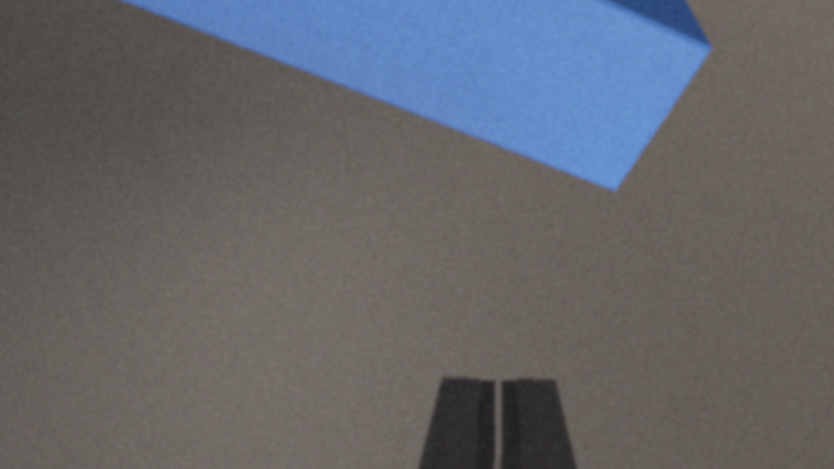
Before approaching pixel x=577, y=16, how far must I move horizontally and vertically to be lined up? A rough figure will do. Answer: It needs 1 centimeter right and 4 centimeters up.
what depth is pixel x=577, y=16 at
A rough figure will do. Answer: It's about 13 centimeters away.
Pixel x=129, y=277: still ahead of the fingertips after they advance 3.6 centimeters in the direction they face? Answer: Yes.
